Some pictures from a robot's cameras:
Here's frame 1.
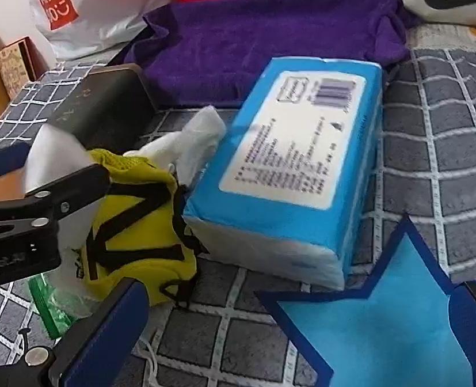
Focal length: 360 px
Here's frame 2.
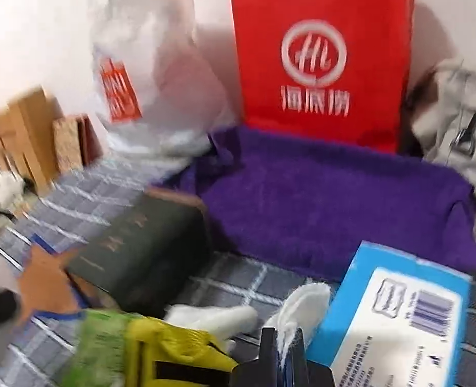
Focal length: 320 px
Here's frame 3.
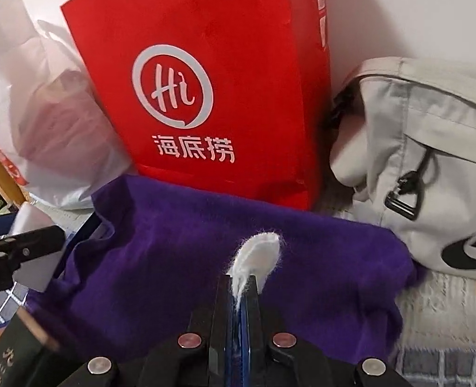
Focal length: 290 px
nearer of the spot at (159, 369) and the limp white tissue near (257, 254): The spot at (159, 369)
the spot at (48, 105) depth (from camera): 28.3 centimetres
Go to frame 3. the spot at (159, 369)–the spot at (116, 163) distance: 34.4 centimetres
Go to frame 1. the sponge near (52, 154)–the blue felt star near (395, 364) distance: 22.8 centimetres
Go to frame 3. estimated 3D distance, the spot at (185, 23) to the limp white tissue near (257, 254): 17.3 centimetres
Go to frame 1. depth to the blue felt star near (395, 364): 15.9 centimetres
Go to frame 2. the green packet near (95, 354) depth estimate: 16.8 centimetres
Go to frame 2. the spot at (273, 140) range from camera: 44.6 centimetres
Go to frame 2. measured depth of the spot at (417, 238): 28.2 centimetres
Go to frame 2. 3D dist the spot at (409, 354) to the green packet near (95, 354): 19.0 centimetres
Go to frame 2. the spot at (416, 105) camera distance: 38.8 centimetres
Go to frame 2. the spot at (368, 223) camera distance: 31.0 centimetres
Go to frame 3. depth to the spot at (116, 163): 36.3 centimetres
